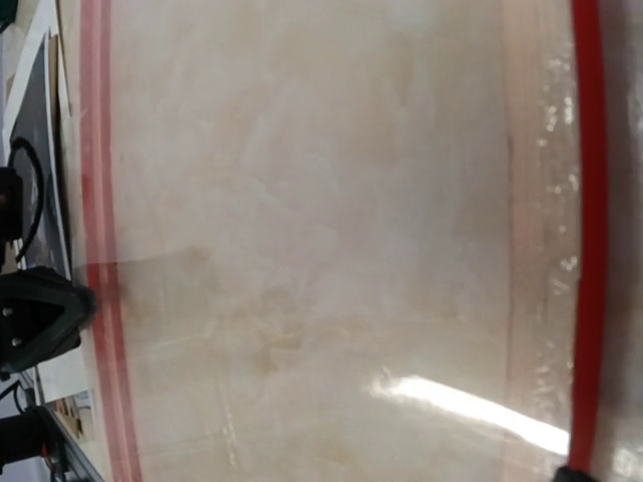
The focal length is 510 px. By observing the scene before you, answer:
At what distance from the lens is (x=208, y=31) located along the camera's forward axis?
9.04 inches

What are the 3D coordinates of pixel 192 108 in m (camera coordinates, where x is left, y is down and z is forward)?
(0.061, -0.065, 0.245)

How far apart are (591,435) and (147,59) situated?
0.284 m

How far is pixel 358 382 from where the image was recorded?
0.174 metres

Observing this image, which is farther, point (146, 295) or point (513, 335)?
point (146, 295)

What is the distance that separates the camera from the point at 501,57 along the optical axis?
12.4 centimetres

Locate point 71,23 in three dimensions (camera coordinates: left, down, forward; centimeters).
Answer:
(21.4, -19.1, 40.3)

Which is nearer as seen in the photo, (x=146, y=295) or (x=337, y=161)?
(x=337, y=161)

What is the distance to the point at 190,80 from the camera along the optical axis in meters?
0.245

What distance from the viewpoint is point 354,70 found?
16.3 centimetres

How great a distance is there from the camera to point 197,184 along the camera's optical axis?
0.809 feet

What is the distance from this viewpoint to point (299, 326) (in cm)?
19.6

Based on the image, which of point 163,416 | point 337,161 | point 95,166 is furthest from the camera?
point 95,166

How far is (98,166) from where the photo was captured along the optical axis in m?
0.352

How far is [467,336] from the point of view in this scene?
5.49 inches

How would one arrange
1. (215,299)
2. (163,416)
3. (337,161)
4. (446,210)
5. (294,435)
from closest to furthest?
(446,210)
(337,161)
(294,435)
(215,299)
(163,416)

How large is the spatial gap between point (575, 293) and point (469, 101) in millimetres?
57

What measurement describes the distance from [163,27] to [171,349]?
18.3 centimetres

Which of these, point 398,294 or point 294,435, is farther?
point 294,435

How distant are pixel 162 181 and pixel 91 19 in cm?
18.2

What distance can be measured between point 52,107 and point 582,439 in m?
0.487

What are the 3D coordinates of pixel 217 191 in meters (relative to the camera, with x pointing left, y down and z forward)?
(0.046, -0.023, 0.233)

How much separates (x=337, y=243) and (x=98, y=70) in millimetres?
271
